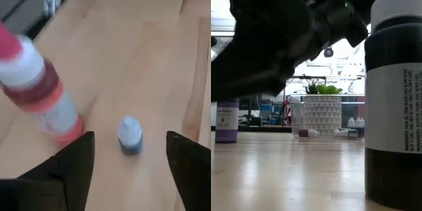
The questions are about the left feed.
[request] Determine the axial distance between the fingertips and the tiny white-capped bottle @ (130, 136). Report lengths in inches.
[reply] 0.8 in
